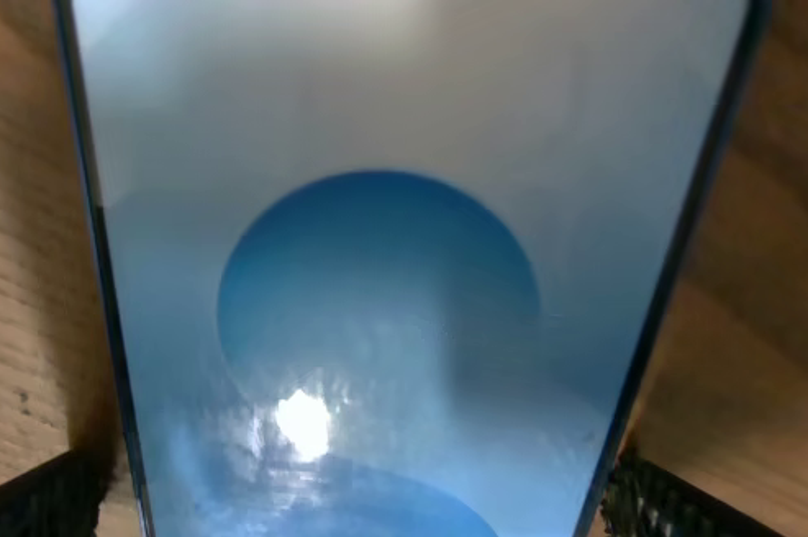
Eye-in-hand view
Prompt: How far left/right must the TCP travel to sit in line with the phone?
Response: 5 millimeters to the right

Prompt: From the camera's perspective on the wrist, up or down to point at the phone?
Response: up

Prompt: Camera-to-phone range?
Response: 64 millimeters

